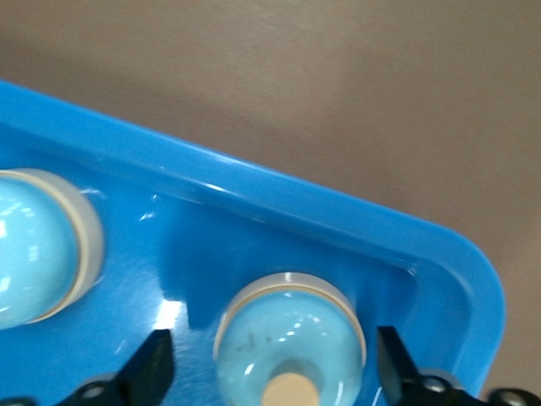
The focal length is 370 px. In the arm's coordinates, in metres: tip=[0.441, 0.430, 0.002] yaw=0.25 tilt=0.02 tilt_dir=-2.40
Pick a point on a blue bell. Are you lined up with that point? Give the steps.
Blue bell: at (289, 348)
Spot straight below the gripper: (275, 336)
Error right in the image ≈ 0.007 m
Error up in the image ≈ 0.013 m (measured parallel to the ground, though from here the point appears below the landing spot)
Image right, in the arm's axes = (cos(yaw), sin(yaw)) = (cos(0.25), sin(0.25)) = (0.969, 0.247)
Image up, in the arm's axes = (-sin(yaw), cos(yaw)) = (-0.247, 0.969)
Move = error right * image right + error up * image up = 0.007 * (0.969, 0.247) + 0.013 * (-0.247, 0.969) = (0.004, 0.014) m
Target = tip + move = (0.441, 0.430) + (0.004, 0.014) = (0.445, 0.444) m
Distance to move = sqrt(0.004^2 + 0.014^2) = 0.015 m
Lined up (within 0.02 m)? 0.015 < 0.02, so yes
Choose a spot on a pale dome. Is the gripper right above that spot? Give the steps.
Pale dome: at (33, 249)
Spot straight below the gripper: (275, 336)
Error right in the image ≈ -0.081 m
Error up in the image ≈ 0.049 m
Image right, in the arm's axes = (cos(yaw), sin(yaw)) = (cos(0.25), sin(0.25)) = (0.969, 0.247)
Image up, in the arm's axes = (-sin(yaw), cos(yaw)) = (-0.247, 0.969)
Move = error right * image right + error up * image up = -0.081 * (0.969, 0.247) + 0.049 * (-0.247, 0.969) = (-0.091, 0.027) m
Target = tip + move = (0.441, 0.430) + (-0.091, 0.027) = (0.350, 0.457) m
Distance to move = sqrt((-0.091)^2 + 0.027^2) = 0.095 m
Lined up (within 0.02 m)? 0.095 >= 0.02, so no
